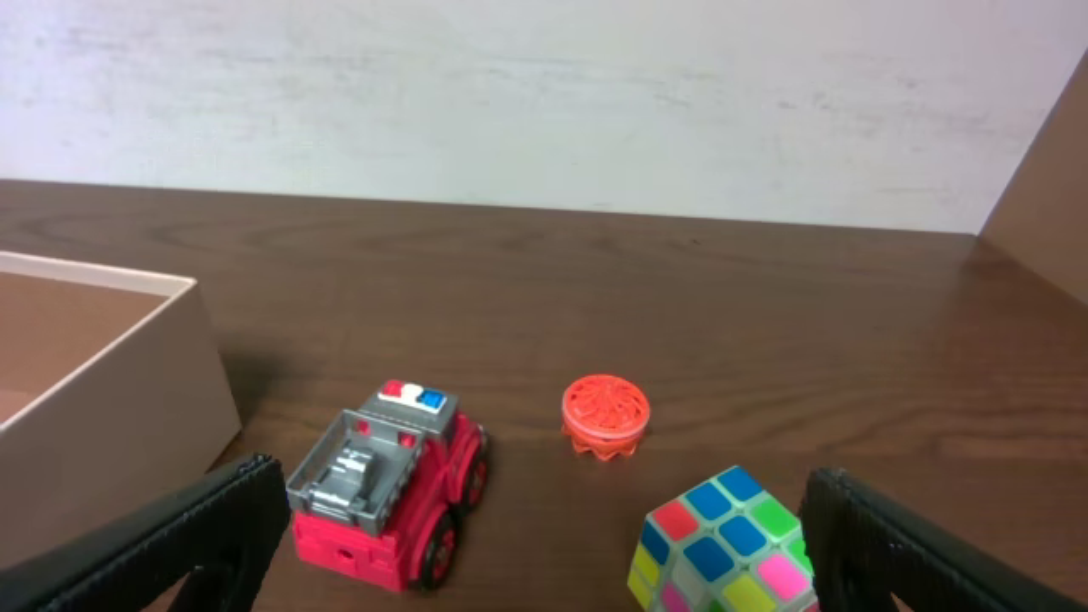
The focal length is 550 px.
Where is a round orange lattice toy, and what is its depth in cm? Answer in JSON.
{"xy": [606, 407], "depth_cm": 32.3}
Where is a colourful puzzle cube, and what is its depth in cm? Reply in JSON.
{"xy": [719, 553], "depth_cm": 21.4}
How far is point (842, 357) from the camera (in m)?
0.421
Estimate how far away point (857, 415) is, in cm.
36.7
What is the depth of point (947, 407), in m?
0.382
